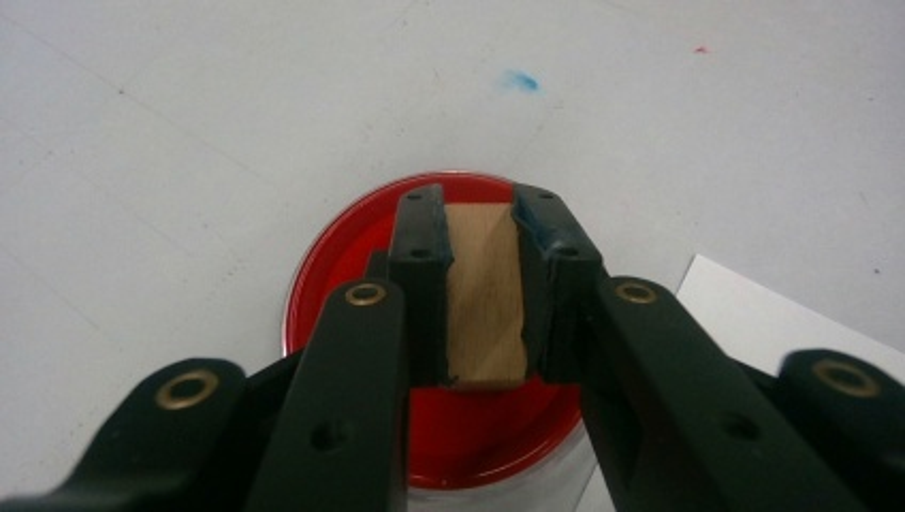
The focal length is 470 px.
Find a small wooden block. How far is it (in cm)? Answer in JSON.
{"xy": [485, 293], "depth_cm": 9.2}
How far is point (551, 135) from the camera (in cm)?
14.2
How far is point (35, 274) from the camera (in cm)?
13.6
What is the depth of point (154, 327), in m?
0.127
